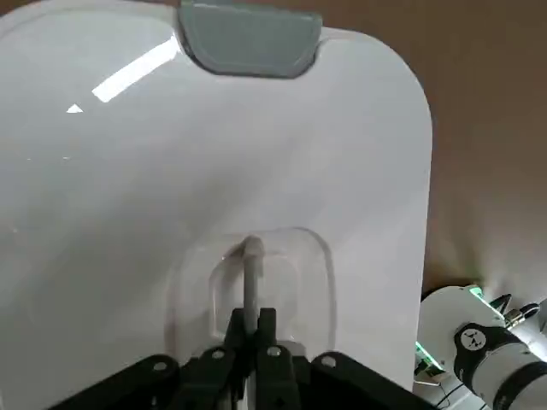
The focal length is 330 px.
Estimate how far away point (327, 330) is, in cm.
19.4
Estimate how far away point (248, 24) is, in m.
0.14
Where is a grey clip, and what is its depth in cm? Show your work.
Pixel: (232, 38)
Edge pixels: (183, 32), (315, 50)
Apparent span = √((315 - 183)² + (50 - 32)²) = 133 px
Actual span ≈ 5.8 cm
Distance from the camera = focal length · actual span / apparent span = 330 · 5.8 / 133 = 14.4 cm
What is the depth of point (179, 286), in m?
0.16
